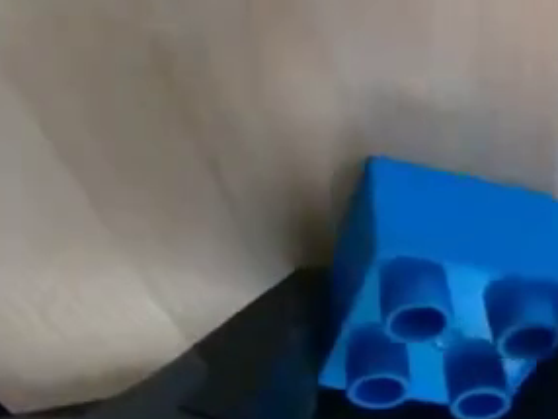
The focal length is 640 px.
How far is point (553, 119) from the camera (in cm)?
8.7
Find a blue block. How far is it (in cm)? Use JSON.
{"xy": [463, 273], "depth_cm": 8.0}
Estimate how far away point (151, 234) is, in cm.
10.0
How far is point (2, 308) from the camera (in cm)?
11.2
